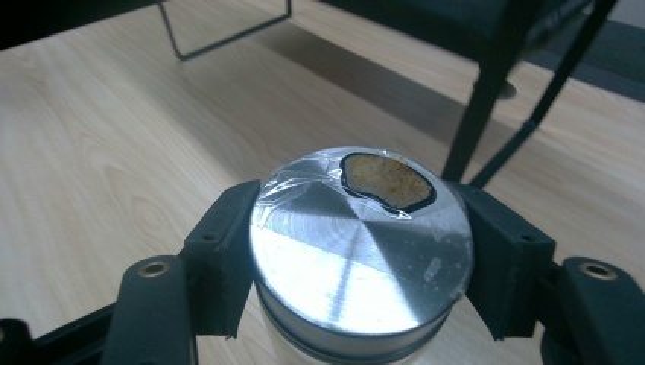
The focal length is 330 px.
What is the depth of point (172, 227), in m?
0.362
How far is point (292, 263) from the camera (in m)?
0.081
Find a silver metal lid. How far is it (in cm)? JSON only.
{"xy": [364, 262], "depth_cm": 8.0}
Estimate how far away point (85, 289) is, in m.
0.313
